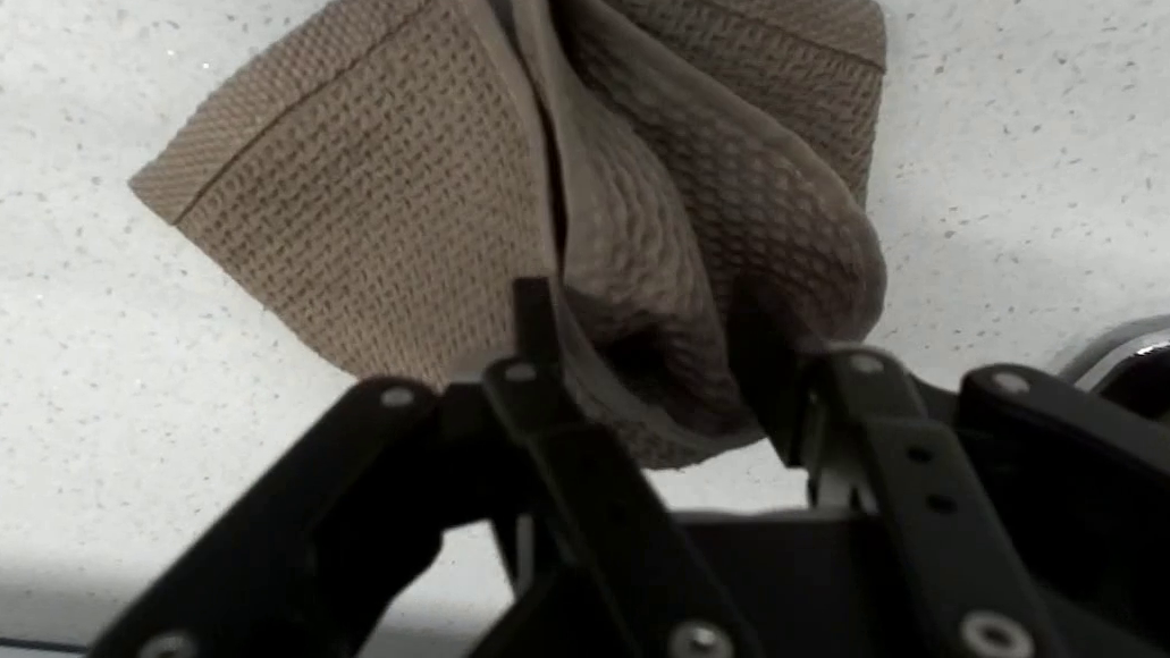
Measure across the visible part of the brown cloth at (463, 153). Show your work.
Actual span ≈ 19.6 cm
Edge pixels: (162, 153), (869, 153)
Span in pixels = 869 - 162 = 707 px
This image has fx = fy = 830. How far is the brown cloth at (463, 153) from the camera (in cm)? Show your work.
Distance = focal length * actual span / span in pixels = 830 * 19.6 / 707 = 23.0 cm
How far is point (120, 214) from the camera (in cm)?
26.4
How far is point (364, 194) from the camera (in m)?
0.227
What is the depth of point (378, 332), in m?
0.235
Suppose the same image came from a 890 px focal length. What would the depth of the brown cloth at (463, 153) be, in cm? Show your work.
Distance = focal length * actual span / span in pixels = 890 * 19.6 / 707 = 24.7 cm
